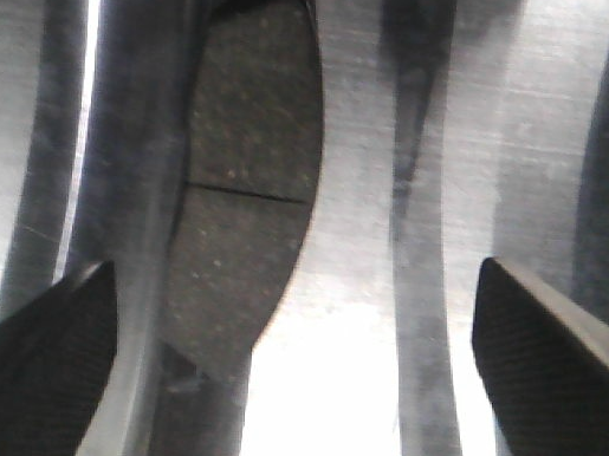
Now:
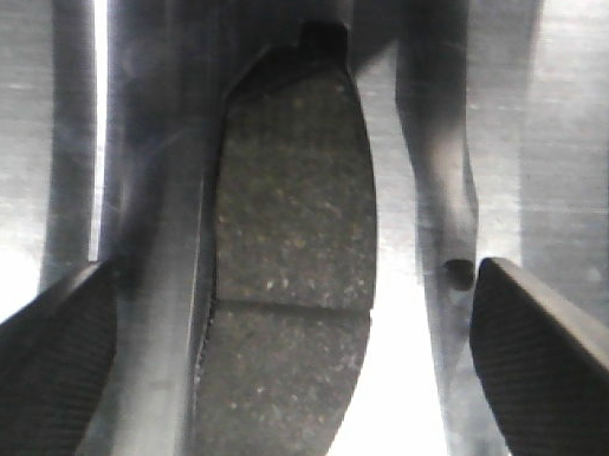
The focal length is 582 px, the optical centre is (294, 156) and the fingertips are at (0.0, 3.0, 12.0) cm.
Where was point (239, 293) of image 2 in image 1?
[206, 179]
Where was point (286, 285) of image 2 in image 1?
[244, 175]
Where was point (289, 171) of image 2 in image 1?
[252, 79]
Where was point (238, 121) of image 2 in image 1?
[215, 33]
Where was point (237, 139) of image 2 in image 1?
[213, 49]
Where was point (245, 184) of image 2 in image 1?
[217, 87]
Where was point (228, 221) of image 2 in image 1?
[201, 117]
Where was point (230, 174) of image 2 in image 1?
[205, 77]
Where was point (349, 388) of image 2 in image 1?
[290, 266]
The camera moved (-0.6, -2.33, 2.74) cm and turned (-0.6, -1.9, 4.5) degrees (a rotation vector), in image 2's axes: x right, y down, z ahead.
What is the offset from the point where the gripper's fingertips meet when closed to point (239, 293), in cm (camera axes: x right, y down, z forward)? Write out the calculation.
Match in image 1: (206, 179)
Lens distortion: small
Corrected for the turn = (206, 179) rotated by (0.6, 1.9, -4.5) degrees = (227, 179)
Parallax in y = 179 - 293 = -114 px
Pixels from centre = 179 - 156 = 23 px
Depth = (focal length · move down - pixels from centre · move ahead) / parallax = (582 · (-2.33) - 23 · 2.74) / (-114) = (-1356.06 - 63.02) / (-114) = -1419.08 / (-114) = 12.4 cm
Right of the camera = (x - centre x) · depth / focal length = (239 - 294) · 12.4 / 582 = -1.2 cm
Down from the camera = (y - centre y) · depth / focal length = (293 - 156) · 12.4 / 582 = 2.9 cm
From the fingertips = (right, down, depth) - fingertips = (-1.2, 2.9, 12.4) - (0.0, 3.0, 12.0) = (-1.2, -0.1, 0.4) cm
Between the fingers? yes
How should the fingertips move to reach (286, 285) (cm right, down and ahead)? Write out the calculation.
Match in image 1: (244, 175)
Lens distortion: small
Corrected for the turn = (244, 175) rotated by (0.6, 1.9, -4.5) degrees = (265, 172)
Parallax in y = 172 - 285 = -113 px
Pixels from centre = 172 - 156 = 16 px
Depth = (focal length · move down - pixels from centre · move ahead) / parallax = (582 · (-2.33) - 16 · 2.74) / (-113) = (-1356.06 - 43.84) / (-113) = -1399.9 / (-113) = 12.4 cm
Right of the camera = (x - centre x) · depth / focal length = (286 - 294) · 12.4 / 582 = -0.2 cm
Down from the camera = (y - centre y) · depth / focal length = (285 - 156) · 12.4 / 582 = 2.7 cm
From the fingertips = (right, down, depth) - fingertips = (-0.2, 2.7, 12.4) - (0.0, 3.0, 12.0) = (-0.2, -0.3, 0.4) cm
Between the fingers? yes
